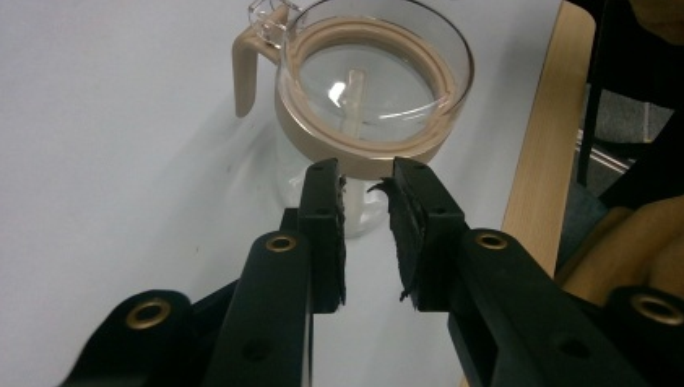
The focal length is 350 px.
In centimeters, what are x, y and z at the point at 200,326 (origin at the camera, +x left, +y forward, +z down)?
(2.6, 6.4, 2.4)

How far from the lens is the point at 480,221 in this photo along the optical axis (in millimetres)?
238

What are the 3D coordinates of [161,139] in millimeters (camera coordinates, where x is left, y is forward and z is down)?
(116, 225, -35)

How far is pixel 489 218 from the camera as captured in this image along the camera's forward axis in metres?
0.240

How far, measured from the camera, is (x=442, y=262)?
0.082 m

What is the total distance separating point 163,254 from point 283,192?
7.7 centimetres

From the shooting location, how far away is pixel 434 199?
3.34 inches

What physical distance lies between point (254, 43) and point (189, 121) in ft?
0.334

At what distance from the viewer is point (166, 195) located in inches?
8.23

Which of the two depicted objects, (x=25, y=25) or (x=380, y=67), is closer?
(x=380, y=67)

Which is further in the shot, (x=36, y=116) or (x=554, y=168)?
(x=554, y=168)

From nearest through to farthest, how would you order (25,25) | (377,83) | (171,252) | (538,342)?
(538,342), (377,83), (171,252), (25,25)

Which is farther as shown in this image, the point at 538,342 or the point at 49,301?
the point at 49,301

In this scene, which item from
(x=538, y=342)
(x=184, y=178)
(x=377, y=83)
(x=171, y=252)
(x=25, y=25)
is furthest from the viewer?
(x=25, y=25)

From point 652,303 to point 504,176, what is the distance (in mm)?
212

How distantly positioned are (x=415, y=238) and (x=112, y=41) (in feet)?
0.911

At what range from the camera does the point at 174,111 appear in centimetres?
23.6

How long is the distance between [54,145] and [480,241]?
0.812ft

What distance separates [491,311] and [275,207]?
0.562ft

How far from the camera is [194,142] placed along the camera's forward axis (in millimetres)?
228

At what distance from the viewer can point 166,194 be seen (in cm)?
20.9

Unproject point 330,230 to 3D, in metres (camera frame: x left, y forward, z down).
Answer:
(0.003, 0.079, 0.008)

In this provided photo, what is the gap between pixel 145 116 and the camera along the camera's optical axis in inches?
9.09
